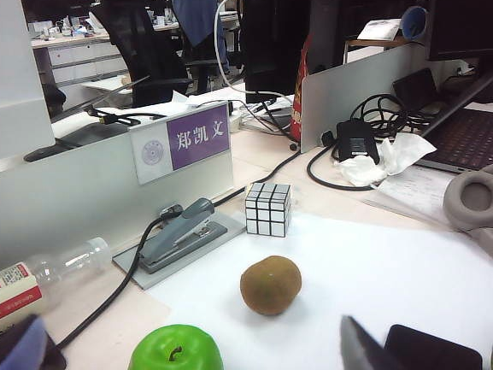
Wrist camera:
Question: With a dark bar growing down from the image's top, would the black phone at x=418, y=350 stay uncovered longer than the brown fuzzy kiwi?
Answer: yes

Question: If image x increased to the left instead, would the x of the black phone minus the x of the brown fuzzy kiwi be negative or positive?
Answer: negative

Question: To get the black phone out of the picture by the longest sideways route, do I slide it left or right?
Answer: left

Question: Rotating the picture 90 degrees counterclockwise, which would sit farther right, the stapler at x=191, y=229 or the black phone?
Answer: the black phone

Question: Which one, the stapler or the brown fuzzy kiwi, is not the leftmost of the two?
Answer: the brown fuzzy kiwi

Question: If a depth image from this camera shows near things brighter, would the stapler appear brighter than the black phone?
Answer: no

